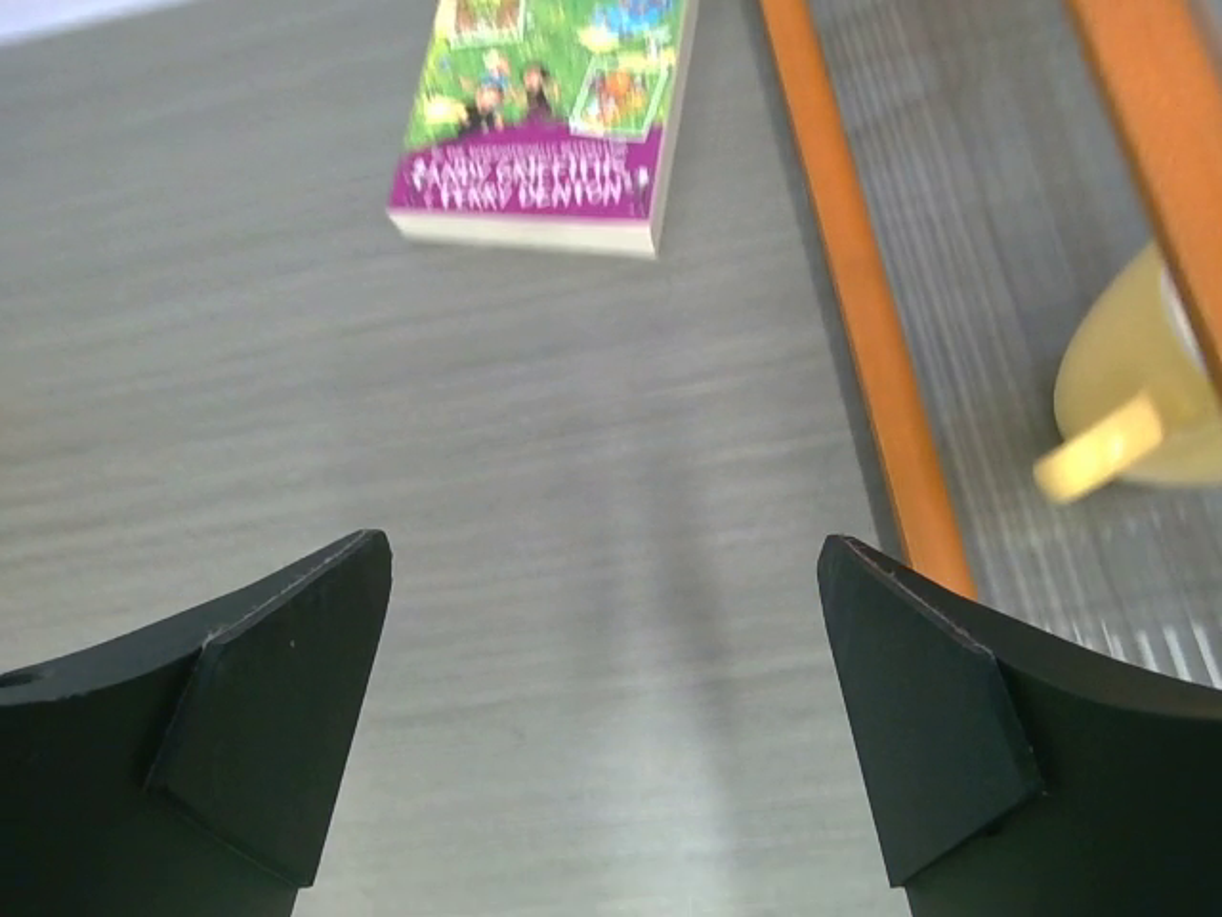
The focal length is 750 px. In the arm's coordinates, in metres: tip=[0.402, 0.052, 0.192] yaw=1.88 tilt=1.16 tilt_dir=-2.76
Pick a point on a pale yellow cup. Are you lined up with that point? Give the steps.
Pale yellow cup: pixel (1135, 400)
Going straight down, the gripper lands at: (678, 611)
Gap right in the image ≈ 0.136 m
Gap up in the image ≈ 0.047 m
Image right, in the arm's axes = (cos(yaw), sin(yaw)) = (cos(1.88), sin(1.88)) = (-0.304, 0.953)
Image up, in the arm's axes = (-sin(yaw), cos(yaw)) = (-0.953, -0.304)
Move = gap right * image right + gap up * image up = 0.136 * (-0.304, 0.953) + 0.047 * (-0.953, -0.304) = (-0.086, 0.115) m
Goal = tip + move = (0.402, 0.052) + (-0.086, 0.115) = (0.316, 0.167) m
Length of the move = sqrt((-0.086)^2 + 0.115^2) = 0.144 m
Lined up (within 0.02 m)? 0.144 >= 0.02, so no
